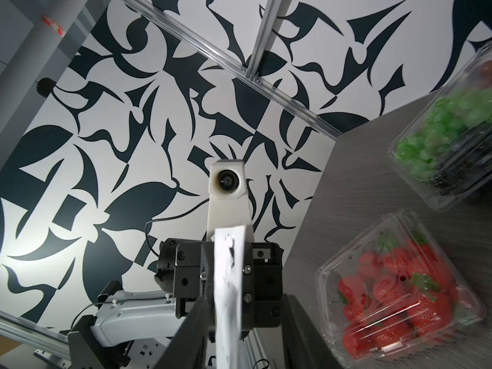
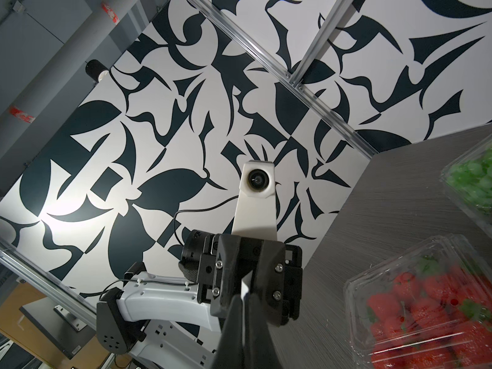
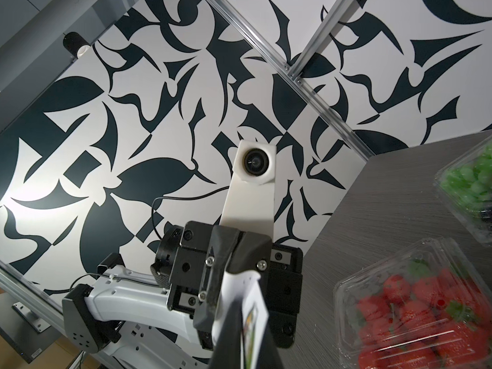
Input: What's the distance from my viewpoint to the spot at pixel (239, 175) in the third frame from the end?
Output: about 18.7 cm
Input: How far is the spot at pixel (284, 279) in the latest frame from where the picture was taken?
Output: about 16.3 cm
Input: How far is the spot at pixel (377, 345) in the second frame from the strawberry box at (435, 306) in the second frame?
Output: about 9.6 cm
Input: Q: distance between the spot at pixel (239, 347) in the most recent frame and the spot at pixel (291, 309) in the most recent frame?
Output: about 10.1 cm
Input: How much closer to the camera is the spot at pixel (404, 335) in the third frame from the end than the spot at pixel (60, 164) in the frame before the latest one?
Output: 43.0 cm
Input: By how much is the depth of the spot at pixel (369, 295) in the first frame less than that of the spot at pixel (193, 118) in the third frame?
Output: 44.4 cm
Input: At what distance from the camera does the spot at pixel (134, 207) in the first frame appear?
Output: about 69.2 cm
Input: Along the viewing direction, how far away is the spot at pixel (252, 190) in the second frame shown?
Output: about 19.5 cm
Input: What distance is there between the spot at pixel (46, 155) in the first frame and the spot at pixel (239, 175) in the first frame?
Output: about 77.5 cm
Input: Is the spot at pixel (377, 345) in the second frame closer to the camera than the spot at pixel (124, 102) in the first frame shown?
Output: yes
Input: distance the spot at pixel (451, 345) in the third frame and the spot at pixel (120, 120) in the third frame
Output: about 84.7 cm
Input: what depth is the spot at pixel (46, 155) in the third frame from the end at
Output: about 65.2 cm
